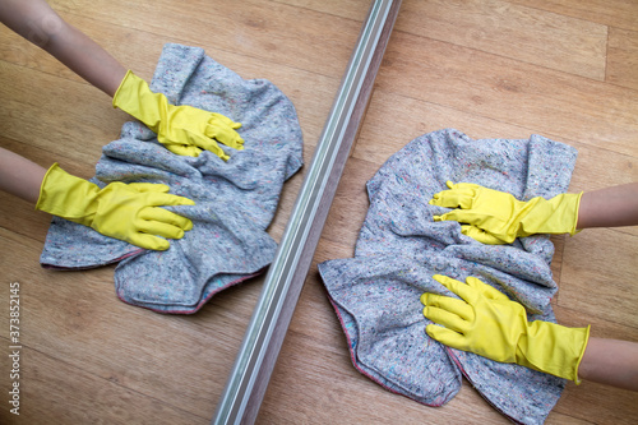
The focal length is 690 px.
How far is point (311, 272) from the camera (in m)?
1.109
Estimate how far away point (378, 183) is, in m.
1.161
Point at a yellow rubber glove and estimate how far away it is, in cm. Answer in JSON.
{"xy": [502, 329], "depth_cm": 101.0}
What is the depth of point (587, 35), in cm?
134.9
